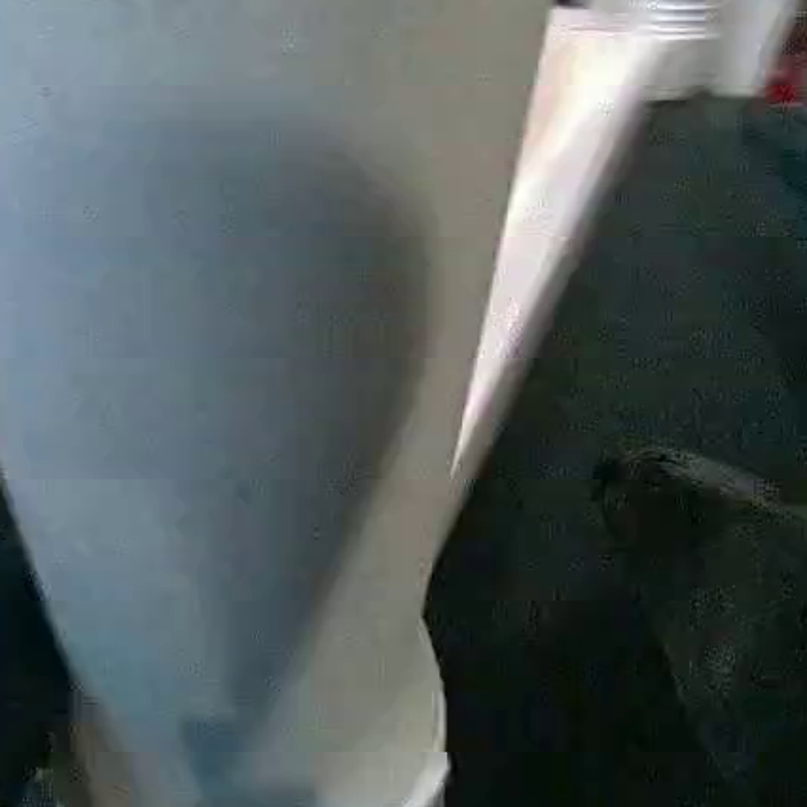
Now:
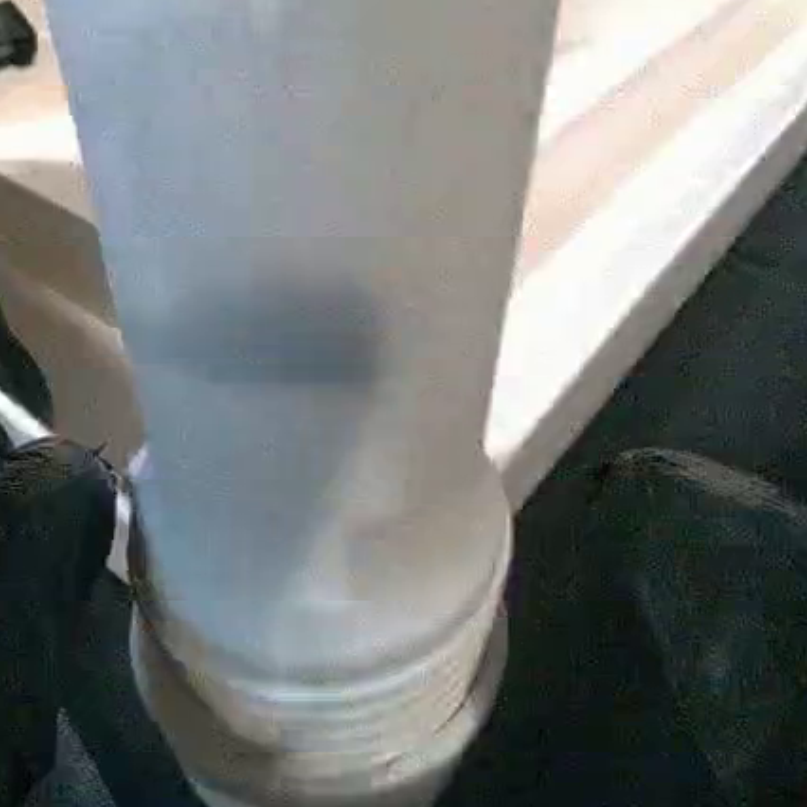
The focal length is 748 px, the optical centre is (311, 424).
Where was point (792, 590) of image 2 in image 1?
on the gripper
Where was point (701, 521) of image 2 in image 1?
on the gripper
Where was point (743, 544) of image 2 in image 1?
on the gripper
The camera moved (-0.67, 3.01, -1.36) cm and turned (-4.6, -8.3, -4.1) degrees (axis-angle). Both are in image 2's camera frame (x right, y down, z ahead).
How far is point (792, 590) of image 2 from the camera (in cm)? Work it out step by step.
In image 1: it moves with the camera, so can't triangulate
Depth ≈ 6.9 cm
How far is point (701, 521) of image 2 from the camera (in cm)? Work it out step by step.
In image 1: it moves with the camera, so can't triangulate
Depth ≈ 7.8 cm
